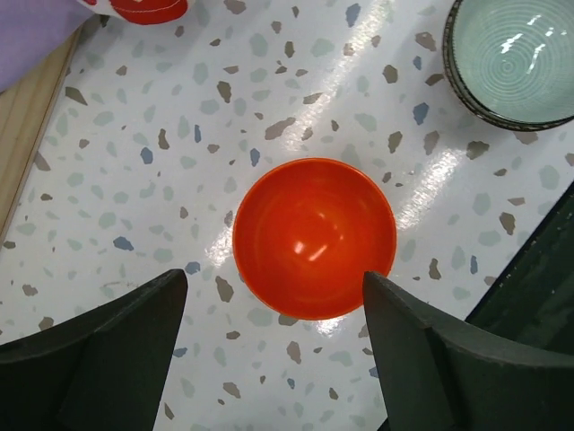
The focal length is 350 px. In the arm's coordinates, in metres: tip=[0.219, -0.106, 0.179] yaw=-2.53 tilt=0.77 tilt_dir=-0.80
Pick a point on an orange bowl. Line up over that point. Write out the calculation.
Orange bowl: at (314, 226)
Spot straight below the gripper: (304, 235)
Offset right in the picture ~ 0.007 m
Offset up in the picture ~ 0.007 m
Picture right, in the arm's axes = (cos(yaw), sin(yaw)) = (cos(-2.53), sin(-2.53)) = (-0.819, -0.574)
Picture up, in the arm's axes = (-sin(yaw), cos(yaw)) = (0.574, -0.819)
Move = offset right * picture right + offset up * picture up = 0.007 * (-0.819, -0.574) + 0.007 * (0.574, -0.819) = (-0.002, -0.010) m
Target = tip + move = (0.219, -0.106) + (-0.002, -0.010) = (0.217, -0.116) m
Distance to move = sqrt((-0.002)**2 + (-0.010)**2) = 0.010 m
Lined up to begin with (within 0.02 m)? 0.010 < 0.02, so yes
